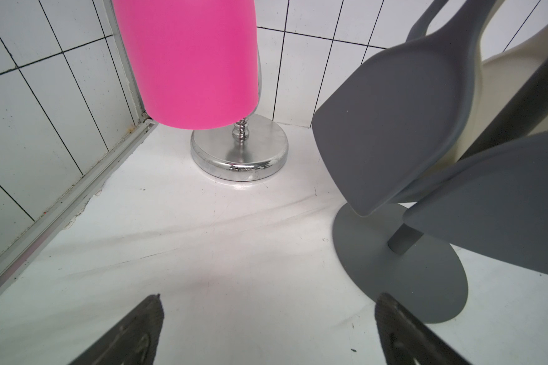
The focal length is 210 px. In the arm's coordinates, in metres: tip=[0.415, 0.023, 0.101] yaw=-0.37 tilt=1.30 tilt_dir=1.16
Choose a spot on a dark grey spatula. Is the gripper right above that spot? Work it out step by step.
Dark grey spatula: pixel (390, 121)
Where the gripper would land: (250, 350)
Offset right in the picture ≈ 0.074 m
Offset up in the picture ≈ 0.088 m
Picture right, in the arm's axes = (cos(yaw), sin(yaw)) = (cos(-0.37), sin(-0.37)) = (0.932, -0.362)
Picture up, in the arm's axes = (-sin(yaw), cos(yaw)) = (0.362, 0.932)
Move = offset right * picture right + offset up * picture up = 0.074 * (0.932, -0.362) + 0.088 * (0.362, 0.932) = (0.101, 0.055) m
New position = tip + move = (0.415, 0.023) + (0.101, 0.055) = (0.516, 0.078) m
Length of the move = sqrt(0.101^2 + 0.055^2) = 0.115 m
Lined up (within 0.02 m)? 0.115 >= 0.02, so no
